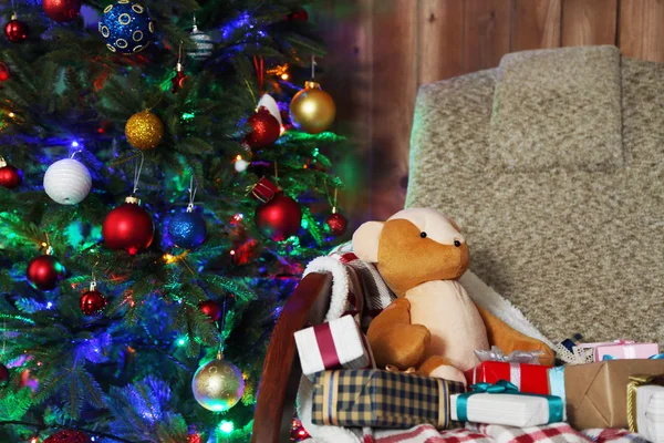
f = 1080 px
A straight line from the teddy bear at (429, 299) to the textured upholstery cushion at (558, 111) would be 0.61 m long.
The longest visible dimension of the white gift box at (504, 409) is 0.14 m.
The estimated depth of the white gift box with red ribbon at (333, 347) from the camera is 1.54 m.
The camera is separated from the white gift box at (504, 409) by 1.51 m.
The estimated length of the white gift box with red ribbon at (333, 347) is 0.10 m.
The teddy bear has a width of 0.22 m.
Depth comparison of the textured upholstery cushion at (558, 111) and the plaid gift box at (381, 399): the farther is the textured upholstery cushion.
